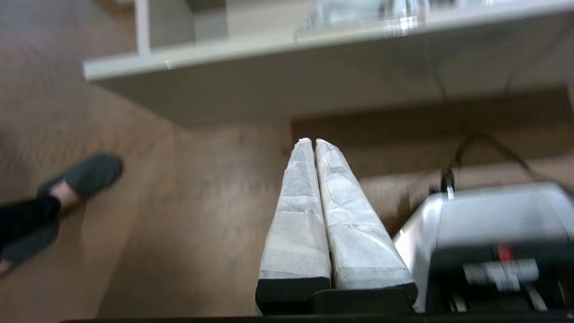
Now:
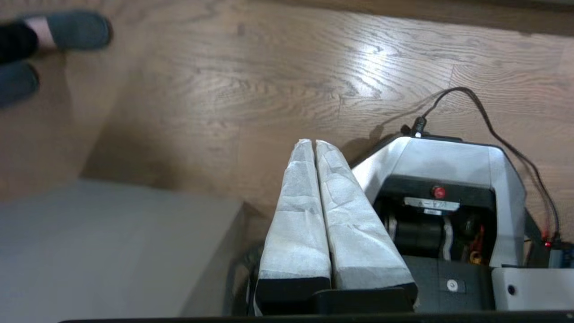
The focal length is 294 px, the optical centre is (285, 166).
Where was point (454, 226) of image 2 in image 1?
[546, 298]
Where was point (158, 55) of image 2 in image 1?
[168, 178]
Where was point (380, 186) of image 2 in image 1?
[429, 261]
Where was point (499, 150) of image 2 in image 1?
[555, 185]
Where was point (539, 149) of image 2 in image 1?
out of view
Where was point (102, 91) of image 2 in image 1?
[116, 225]
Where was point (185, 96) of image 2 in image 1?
[198, 211]
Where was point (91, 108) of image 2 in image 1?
[106, 244]
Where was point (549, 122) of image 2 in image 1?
out of view
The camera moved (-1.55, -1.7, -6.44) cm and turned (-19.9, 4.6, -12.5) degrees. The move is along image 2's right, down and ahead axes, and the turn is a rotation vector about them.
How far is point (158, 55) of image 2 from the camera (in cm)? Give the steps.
Same point in image 1: (168, 178)
Lens distortion: small
With the camera's turn undone = (168, 178) rotated by (19.9, -4.6, 12.5) degrees = (143, 40)
Disparity in x = 143 - 158 = -15 px
Pixels from centre = 143 - 285 = -142 px
Depth = (focal length * move right - pixels from centre * move ahead) / disparity = (294 * (-1.55) - (-142) * (-6.44)) / (-15) = (-455.7 - 914.48) / (-15) = -1370.18 / (-15) = 91.3 cm
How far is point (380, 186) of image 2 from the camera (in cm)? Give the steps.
Same point in image 1: (429, 261)
Lens distortion: small
With the camera's turn undone = (429, 261) rotated by (19.9, -4.6, 12.5) degrees = (382, 179)
Disparity in y = 179 - 186 = -7 px, too small to triangulate
Depth by eye ~ 69.6 cm
